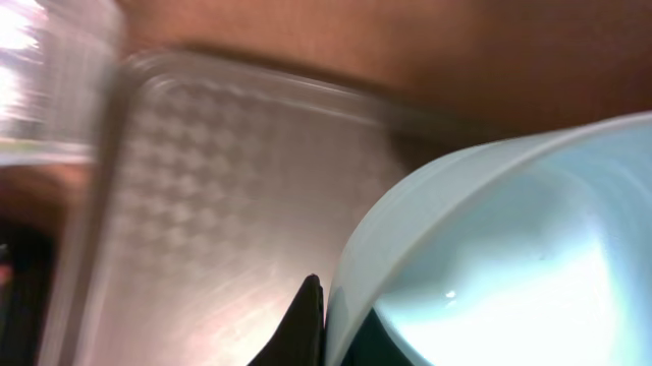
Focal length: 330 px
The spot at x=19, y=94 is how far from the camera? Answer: 158 mm.
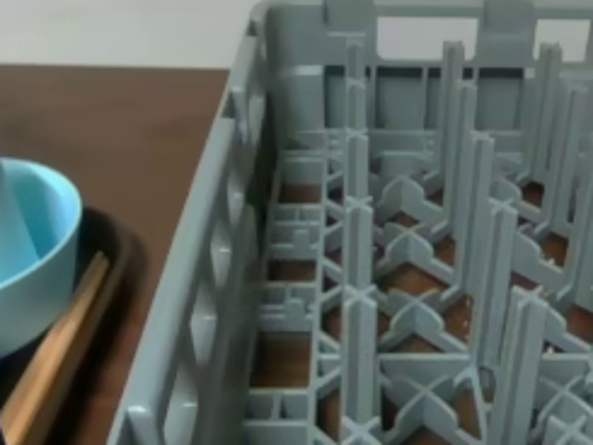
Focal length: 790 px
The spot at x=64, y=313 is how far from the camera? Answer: 355 mm.
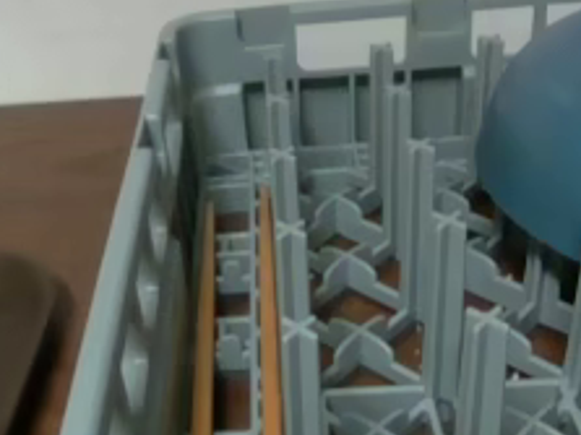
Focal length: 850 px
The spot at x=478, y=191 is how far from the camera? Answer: 445 mm.
